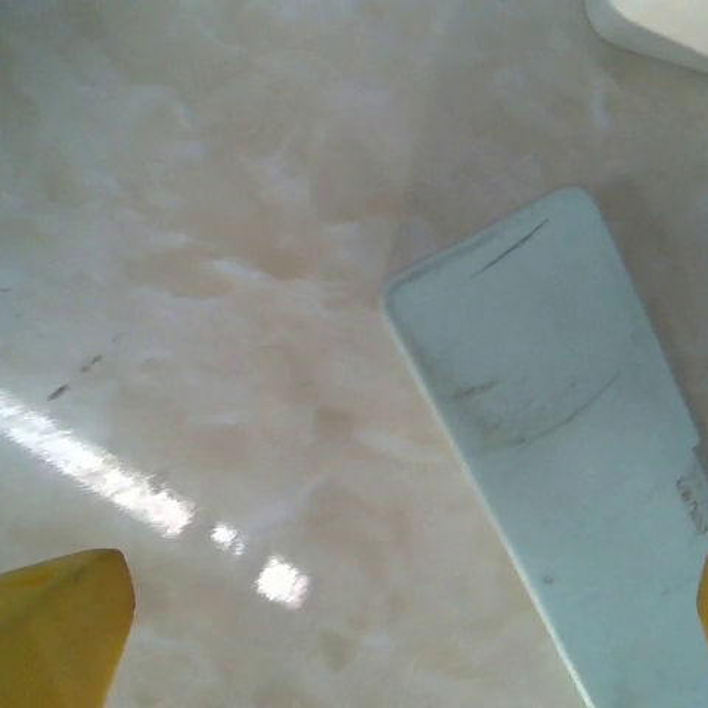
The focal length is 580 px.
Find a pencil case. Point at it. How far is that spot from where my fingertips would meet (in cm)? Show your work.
Where the fingertips would meet: at (417, 579), depth ≈ 9.3 cm
Pencil case: at (561, 443), depth ≈ 16.0 cm
Forward = object depth − fingertip depth = 16.0 − 9.3 = 6.7 cm
Right of the fingertips ≈ 4.0 cm
Down from the fingertips ≈ -1.2 cm
Distance = √(forward² + right² + down²) = √(6.7² + 4.0² + (-1.2)²) = 7.9 cm
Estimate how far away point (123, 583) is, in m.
0.092
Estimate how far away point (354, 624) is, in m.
0.192
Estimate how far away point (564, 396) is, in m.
0.158
